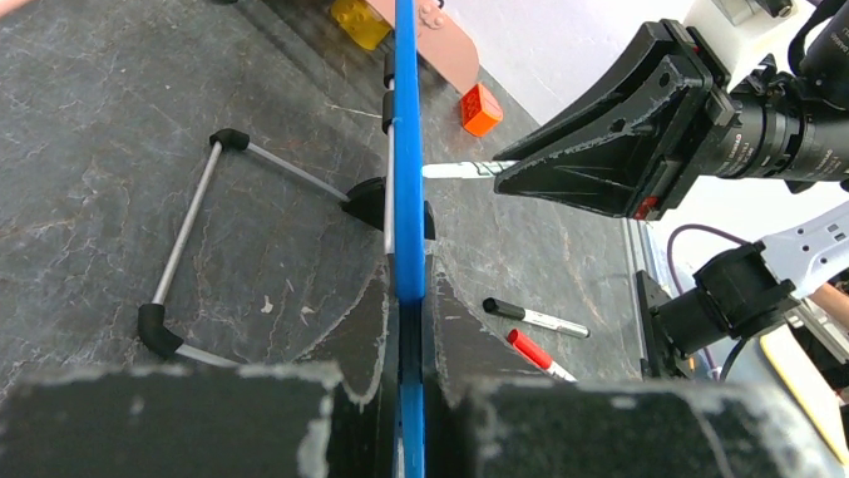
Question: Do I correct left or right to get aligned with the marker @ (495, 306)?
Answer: right

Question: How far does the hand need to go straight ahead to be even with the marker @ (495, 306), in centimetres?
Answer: 12.8

